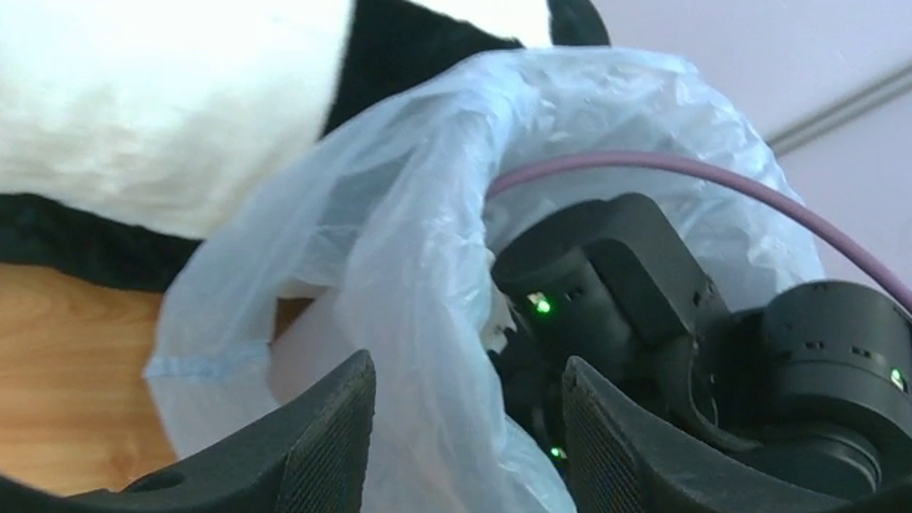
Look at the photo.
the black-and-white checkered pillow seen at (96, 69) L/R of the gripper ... Left.
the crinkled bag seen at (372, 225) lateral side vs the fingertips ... Left.
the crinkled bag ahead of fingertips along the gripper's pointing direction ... 56mm.
